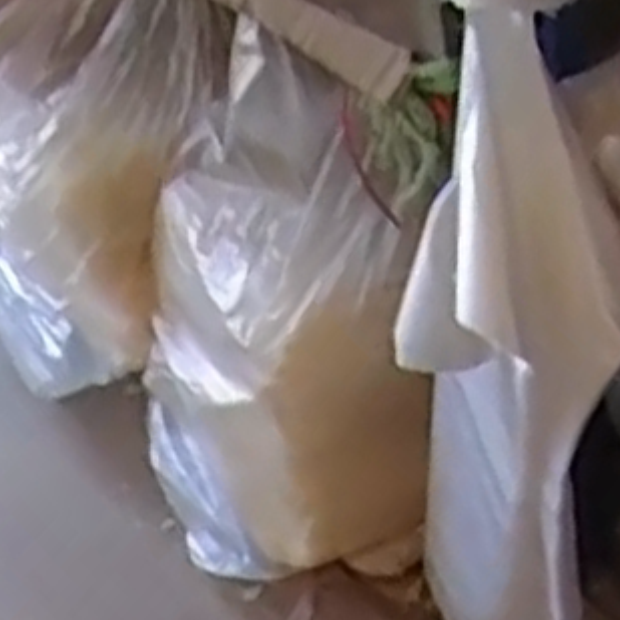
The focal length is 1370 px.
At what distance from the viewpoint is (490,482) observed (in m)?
0.97

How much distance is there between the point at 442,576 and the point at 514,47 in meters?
0.49

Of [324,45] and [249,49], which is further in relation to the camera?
[249,49]

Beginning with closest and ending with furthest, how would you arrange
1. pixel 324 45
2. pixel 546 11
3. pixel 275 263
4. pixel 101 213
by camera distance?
pixel 546 11 → pixel 324 45 → pixel 275 263 → pixel 101 213

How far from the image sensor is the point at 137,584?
1.35m

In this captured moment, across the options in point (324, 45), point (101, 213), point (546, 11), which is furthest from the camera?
point (101, 213)

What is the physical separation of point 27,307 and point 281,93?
493 millimetres

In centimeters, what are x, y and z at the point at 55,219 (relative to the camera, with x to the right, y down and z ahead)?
(-26.5, -9.2, 148.3)

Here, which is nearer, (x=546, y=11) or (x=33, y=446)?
(x=546, y=11)

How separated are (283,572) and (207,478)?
0.383 ft

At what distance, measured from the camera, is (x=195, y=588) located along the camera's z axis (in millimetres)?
1340

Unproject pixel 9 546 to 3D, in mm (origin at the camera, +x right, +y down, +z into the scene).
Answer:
(-308, 244, 1428)

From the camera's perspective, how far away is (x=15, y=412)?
1605 millimetres

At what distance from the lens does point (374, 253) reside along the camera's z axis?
46.47 inches

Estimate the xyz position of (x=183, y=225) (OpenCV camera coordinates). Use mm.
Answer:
(-121, -80, 1357)

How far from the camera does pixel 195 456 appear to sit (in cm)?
133.2

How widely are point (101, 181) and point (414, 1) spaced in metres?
0.57

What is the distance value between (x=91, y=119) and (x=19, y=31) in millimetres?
260

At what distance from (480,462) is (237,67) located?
49.1cm

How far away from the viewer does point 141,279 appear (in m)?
1.47

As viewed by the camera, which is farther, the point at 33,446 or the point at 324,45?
the point at 33,446

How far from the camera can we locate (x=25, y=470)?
1525 mm

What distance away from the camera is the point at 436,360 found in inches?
34.16
